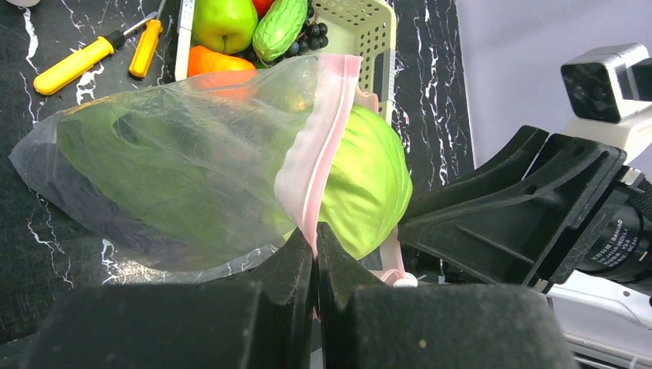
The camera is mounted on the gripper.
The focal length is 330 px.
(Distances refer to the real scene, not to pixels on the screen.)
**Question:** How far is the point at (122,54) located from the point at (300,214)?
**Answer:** 35.9 cm

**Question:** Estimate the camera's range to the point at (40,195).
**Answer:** 32.2 cm

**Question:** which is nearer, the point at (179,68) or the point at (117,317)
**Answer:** the point at (117,317)

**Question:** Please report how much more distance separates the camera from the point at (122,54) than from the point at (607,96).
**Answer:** 16.7 cm

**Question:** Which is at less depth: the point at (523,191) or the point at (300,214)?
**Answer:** the point at (300,214)

